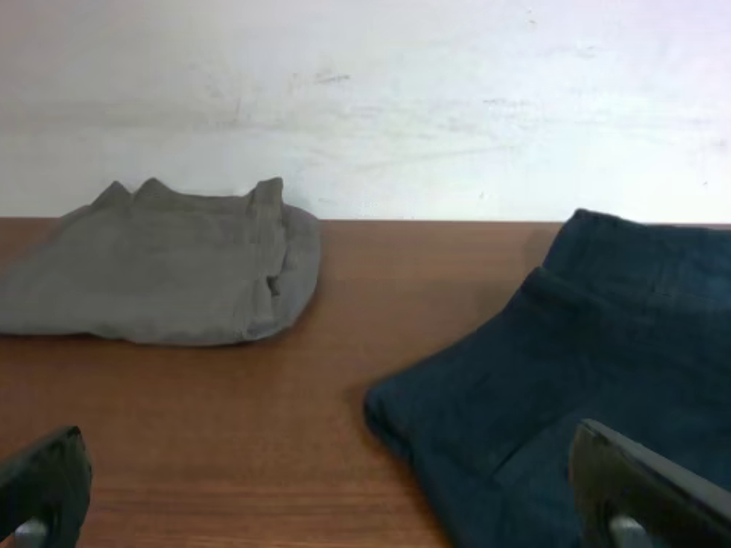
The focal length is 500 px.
[INFO] the navy cloth at 651,337 offset from gripper (L/R): 0.26 m to the right
[INFO] the navy cloth at 651,337 depth estimate: 0.40 m
